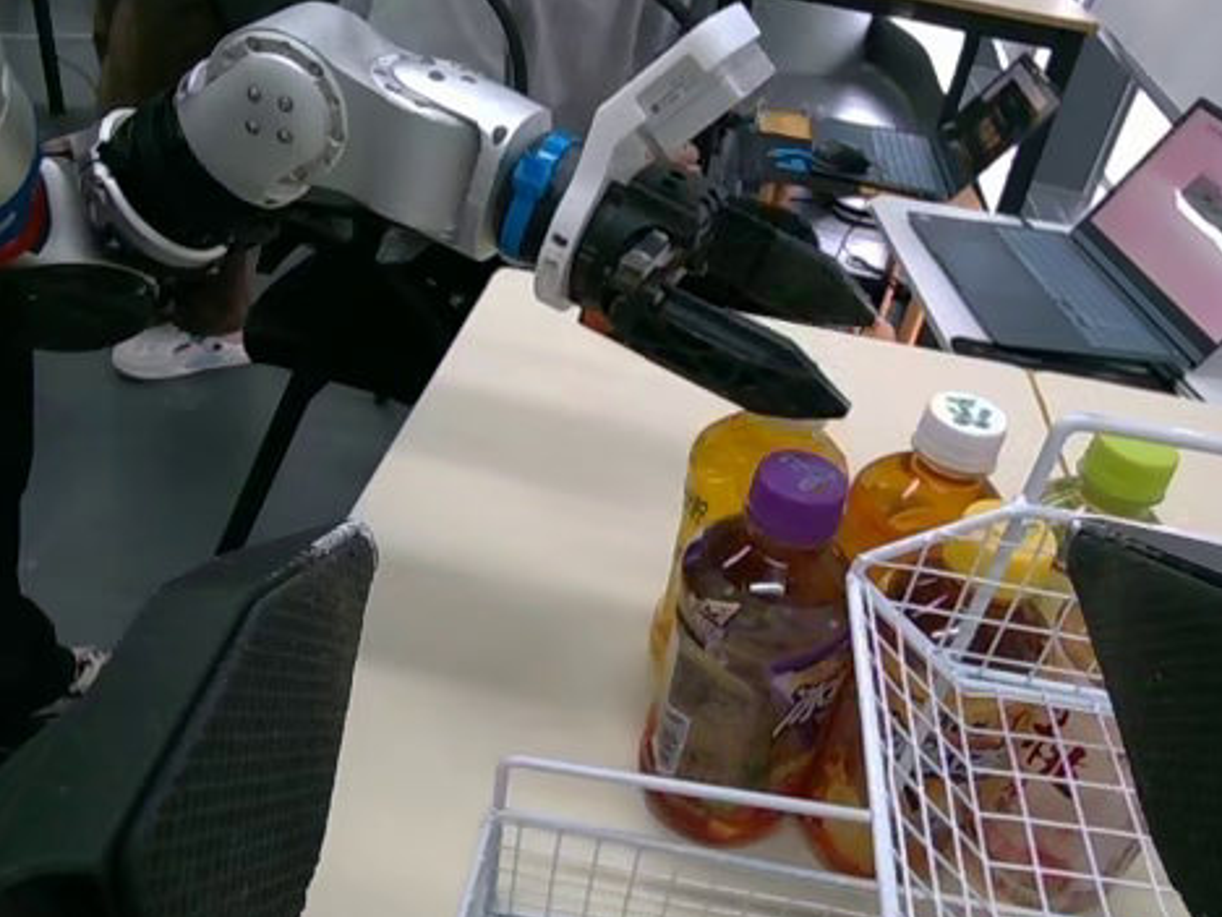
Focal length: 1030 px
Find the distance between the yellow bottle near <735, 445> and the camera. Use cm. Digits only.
35.4
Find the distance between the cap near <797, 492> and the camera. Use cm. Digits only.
29.9
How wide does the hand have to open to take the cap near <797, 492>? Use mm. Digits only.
28
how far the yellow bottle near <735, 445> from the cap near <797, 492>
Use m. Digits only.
0.059
